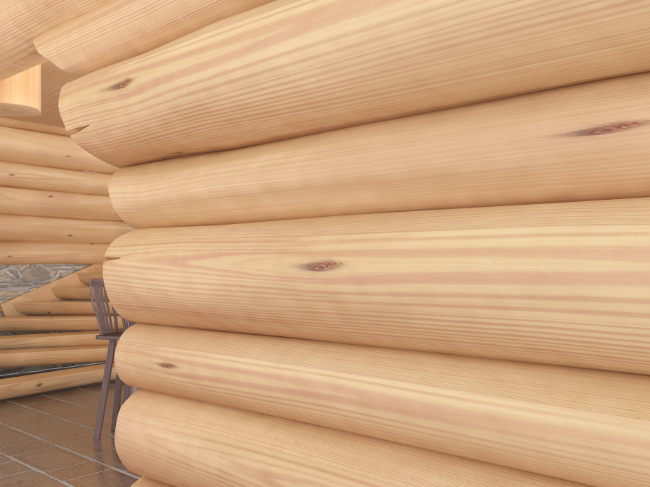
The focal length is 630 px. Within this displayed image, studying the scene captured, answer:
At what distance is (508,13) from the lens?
165cm

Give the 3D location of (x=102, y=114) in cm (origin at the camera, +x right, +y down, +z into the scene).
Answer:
(-103, -60, 293)

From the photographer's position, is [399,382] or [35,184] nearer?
[399,382]

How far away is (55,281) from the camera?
8543 millimetres

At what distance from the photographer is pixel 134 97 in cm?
275

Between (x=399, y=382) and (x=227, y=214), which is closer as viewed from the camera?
(x=399, y=382)

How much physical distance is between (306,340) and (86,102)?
1638 millimetres

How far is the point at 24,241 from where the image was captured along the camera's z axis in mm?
8263

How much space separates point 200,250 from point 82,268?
7.07m

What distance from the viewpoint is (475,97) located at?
1903 millimetres

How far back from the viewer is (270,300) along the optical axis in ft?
7.30

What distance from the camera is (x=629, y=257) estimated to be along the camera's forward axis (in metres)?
1.46

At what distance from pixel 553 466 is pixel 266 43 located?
1.61 metres

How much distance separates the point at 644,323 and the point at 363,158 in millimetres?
1009

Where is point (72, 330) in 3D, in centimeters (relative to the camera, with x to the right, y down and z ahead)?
(-353, 123, 877)

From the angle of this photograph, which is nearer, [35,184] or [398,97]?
[398,97]

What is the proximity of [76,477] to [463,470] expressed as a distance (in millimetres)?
3322

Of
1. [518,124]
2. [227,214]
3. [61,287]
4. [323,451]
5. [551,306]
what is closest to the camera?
[551,306]

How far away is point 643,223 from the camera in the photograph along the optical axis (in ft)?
4.89

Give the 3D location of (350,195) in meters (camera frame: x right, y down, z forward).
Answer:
(0.09, -0.17, 2.18)

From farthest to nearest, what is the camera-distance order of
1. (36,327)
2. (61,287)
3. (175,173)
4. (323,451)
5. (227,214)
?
(61,287), (36,327), (175,173), (227,214), (323,451)

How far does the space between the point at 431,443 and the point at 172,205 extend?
1570 millimetres

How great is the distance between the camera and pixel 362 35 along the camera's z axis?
1937 millimetres
